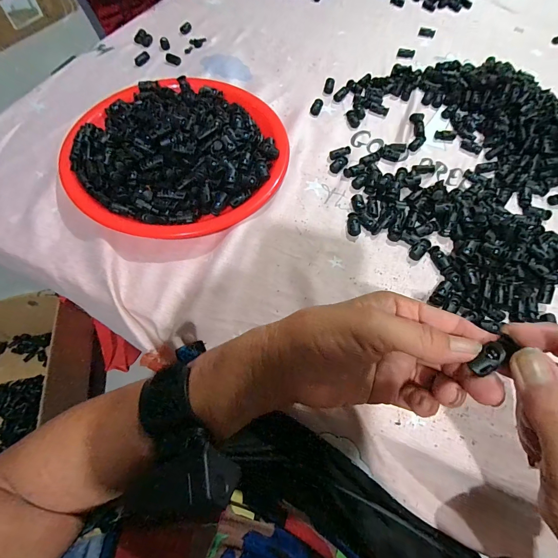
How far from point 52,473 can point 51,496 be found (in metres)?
0.015

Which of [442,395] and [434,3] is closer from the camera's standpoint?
[442,395]

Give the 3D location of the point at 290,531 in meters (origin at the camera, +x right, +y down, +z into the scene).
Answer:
(0.008, 0.177, 0.228)

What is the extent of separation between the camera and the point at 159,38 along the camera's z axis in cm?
51.6

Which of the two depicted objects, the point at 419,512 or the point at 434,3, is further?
the point at 434,3

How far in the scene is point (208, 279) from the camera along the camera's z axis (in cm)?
32.2

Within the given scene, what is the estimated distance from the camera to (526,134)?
1.379 feet

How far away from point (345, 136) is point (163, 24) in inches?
14.62

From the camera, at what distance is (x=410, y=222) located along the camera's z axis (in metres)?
0.367

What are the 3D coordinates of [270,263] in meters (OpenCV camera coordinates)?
(-0.009, -0.016, 0.344)

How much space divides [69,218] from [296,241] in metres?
0.246

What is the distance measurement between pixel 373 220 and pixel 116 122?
1.055ft

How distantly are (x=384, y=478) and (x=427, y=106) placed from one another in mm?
482

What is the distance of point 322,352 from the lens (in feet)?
0.615

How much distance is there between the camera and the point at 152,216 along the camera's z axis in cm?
34.6

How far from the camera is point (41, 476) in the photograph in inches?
8.29

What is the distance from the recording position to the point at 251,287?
1.077 feet

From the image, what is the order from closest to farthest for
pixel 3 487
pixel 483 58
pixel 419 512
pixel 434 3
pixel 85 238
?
pixel 3 487, pixel 419 512, pixel 85 238, pixel 483 58, pixel 434 3

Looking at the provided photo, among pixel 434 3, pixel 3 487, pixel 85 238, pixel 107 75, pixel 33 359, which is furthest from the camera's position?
pixel 33 359

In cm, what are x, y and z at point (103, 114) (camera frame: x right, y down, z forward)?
(-21.5, -20.1, 39.7)

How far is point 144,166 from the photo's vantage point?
36.2 centimetres

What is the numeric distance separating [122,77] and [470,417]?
1.973 feet

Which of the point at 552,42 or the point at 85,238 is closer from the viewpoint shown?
the point at 85,238
